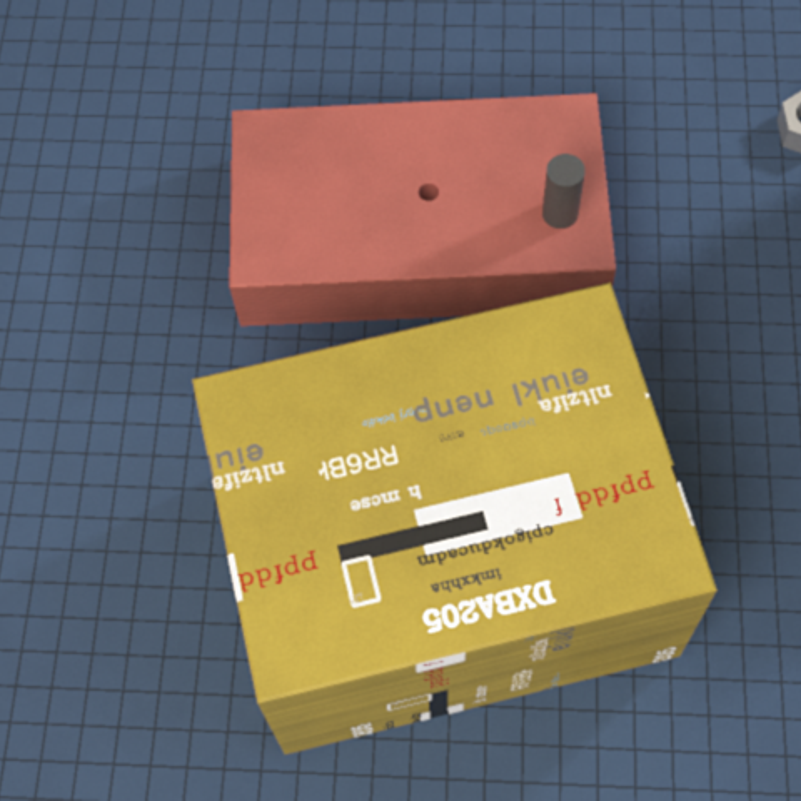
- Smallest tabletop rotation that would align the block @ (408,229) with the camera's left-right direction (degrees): 2
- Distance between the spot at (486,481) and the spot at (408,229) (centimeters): 11.1
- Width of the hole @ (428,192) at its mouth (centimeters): 0.7
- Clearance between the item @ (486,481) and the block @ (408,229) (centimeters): 2.7
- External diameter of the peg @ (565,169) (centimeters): 1.2
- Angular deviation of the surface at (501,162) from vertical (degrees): 90
